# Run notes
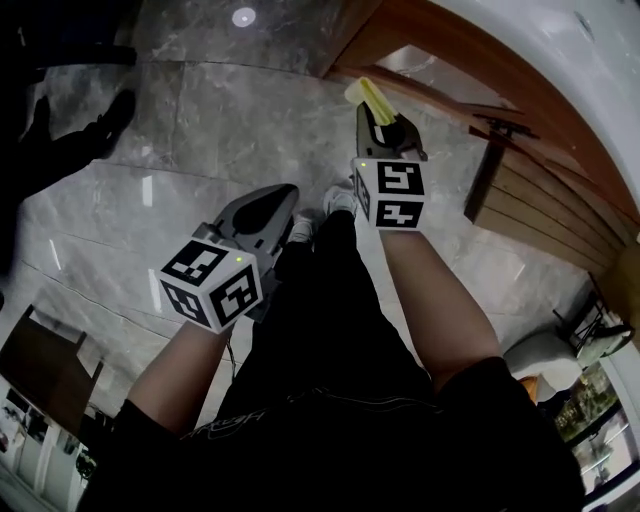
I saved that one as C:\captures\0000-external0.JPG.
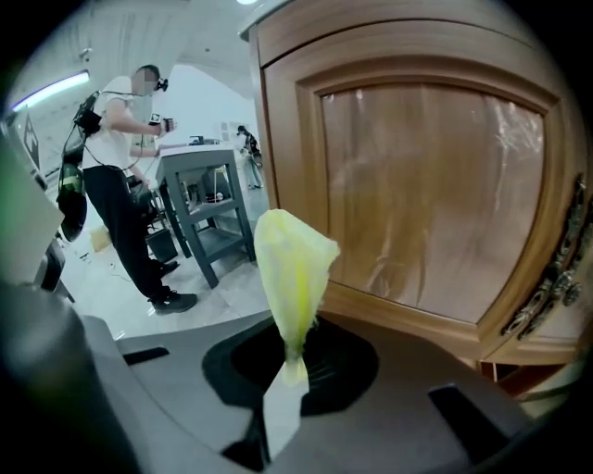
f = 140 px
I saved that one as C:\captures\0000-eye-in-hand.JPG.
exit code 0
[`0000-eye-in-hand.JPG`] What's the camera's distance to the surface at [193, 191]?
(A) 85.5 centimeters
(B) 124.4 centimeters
A
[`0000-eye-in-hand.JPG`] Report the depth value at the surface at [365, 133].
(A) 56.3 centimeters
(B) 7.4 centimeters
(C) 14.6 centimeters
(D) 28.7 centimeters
B
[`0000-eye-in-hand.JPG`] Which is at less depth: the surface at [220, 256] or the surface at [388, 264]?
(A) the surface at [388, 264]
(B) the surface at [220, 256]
A
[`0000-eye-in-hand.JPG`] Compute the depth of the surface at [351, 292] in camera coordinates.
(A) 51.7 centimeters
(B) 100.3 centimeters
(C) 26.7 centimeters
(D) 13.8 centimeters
D
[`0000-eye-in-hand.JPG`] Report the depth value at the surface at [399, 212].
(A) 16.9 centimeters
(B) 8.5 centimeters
B
